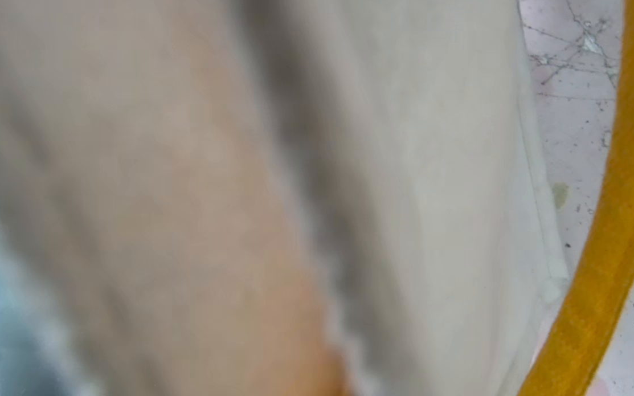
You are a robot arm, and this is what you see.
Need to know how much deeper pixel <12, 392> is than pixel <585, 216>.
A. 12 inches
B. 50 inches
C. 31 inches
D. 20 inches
A

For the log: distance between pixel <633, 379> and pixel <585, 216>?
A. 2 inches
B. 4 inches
B

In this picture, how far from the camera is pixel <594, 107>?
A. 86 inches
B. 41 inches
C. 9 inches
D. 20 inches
C

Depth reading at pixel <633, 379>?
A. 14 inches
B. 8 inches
B

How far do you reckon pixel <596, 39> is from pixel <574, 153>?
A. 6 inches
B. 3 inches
B

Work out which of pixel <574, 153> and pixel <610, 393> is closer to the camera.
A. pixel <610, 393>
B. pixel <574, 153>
A

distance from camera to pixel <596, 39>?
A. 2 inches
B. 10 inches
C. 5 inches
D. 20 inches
B

